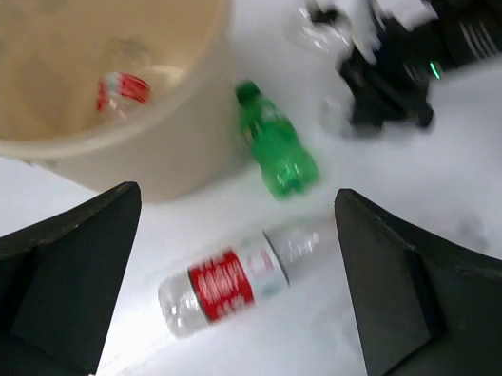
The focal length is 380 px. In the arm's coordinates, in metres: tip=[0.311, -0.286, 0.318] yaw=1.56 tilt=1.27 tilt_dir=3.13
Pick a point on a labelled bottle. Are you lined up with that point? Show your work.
Labelled bottle: at (252, 271)
Going straight down, the gripper lands at: (246, 259)
Offset right in the picture ~ 0.006 m
Offset up in the picture ~ -0.012 m
Picture right, in the arm's axes = (cos(yaw), sin(yaw)) = (cos(1.56), sin(1.56)) = (0.011, 1.000)
Picture up, in the arm's axes = (-sin(yaw), cos(yaw)) = (-1.000, 0.011)
Move = offset right * picture right + offset up * picture up = 0.006 * (0.011, 1.000) + (-0.012) * (-1.000, 0.011) = (0.012, 0.006) m
New position = tip + move = (0.311, -0.286) + (0.012, 0.006) = (0.323, -0.280) m
Distance to move = sqrt(0.012**2 + 0.006**2) = 0.013 m
Lined up (within 0.02 m)? 0.013 < 0.02, so yes
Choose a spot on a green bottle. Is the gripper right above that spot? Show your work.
Green bottle: at (290, 171)
Going straight down, the gripper lands at: (246, 259)
Offset right in the picture ~ 0.047 m
Offset up in the picture ~ 0.094 m
Picture right, in the arm's axes = (cos(yaw), sin(yaw)) = (cos(1.56), sin(1.56)) = (0.011, 1.000)
Picture up, in the arm's axes = (-sin(yaw), cos(yaw)) = (-1.000, 0.011)
Move = offset right * picture right + offset up * picture up = 0.047 * (0.011, 1.000) + 0.094 * (-1.000, 0.011) = (-0.093, 0.048) m
New position = tip + move = (0.311, -0.286) + (-0.093, 0.048) = (0.218, -0.238) m
Distance to move = sqrt((-0.093)**2 + 0.048**2) = 0.105 m
Lined up (within 0.02 m)? 0.105 >= 0.02, so no
